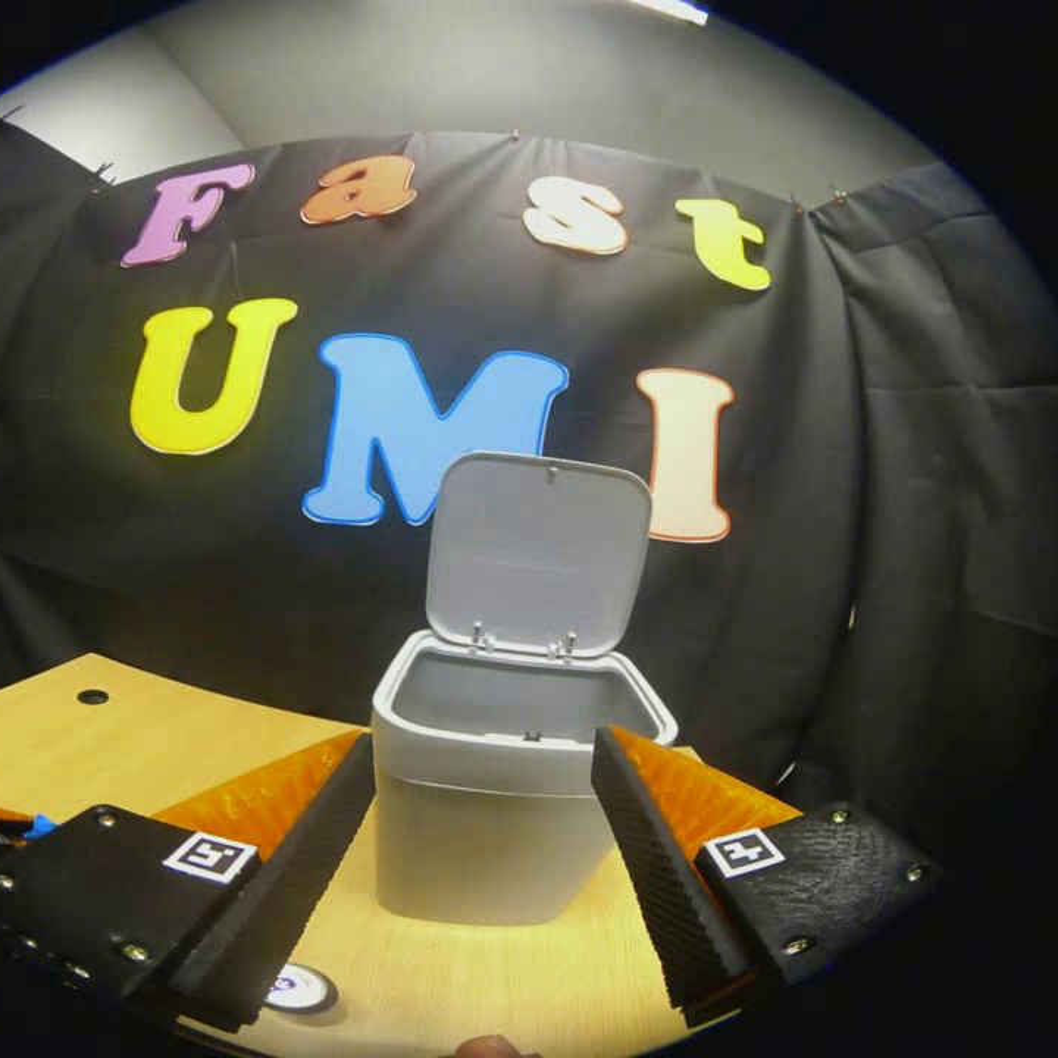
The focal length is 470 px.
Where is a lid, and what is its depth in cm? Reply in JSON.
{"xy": [538, 523], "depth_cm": 41.4}
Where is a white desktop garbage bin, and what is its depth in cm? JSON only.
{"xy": [506, 681], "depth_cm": 43.9}
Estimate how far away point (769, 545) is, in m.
0.66
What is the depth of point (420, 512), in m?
0.64
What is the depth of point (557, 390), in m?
0.64
